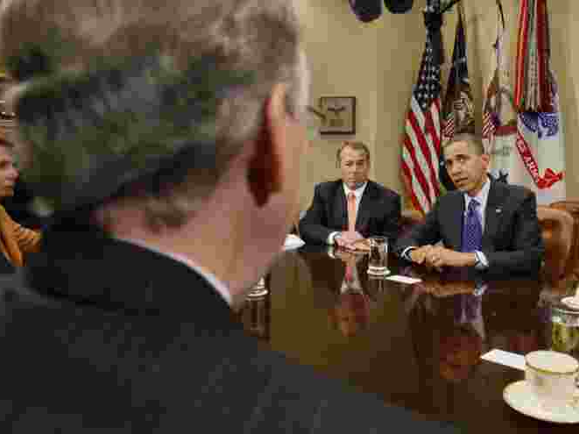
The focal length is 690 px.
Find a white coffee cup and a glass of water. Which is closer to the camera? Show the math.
White coffee cup: at (553, 377), depth ~ 100.9 cm
Glass of water: at (571, 335), depth ~ 123.6 cm
Depths: 100.9 < 123.6
Closer to the camera: white coffee cup
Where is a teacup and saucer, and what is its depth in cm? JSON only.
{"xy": [552, 390], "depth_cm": 101.8}
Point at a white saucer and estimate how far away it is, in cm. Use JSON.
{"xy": [539, 411], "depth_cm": 100.4}
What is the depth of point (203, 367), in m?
0.540
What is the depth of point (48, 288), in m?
0.573
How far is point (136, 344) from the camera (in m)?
0.540
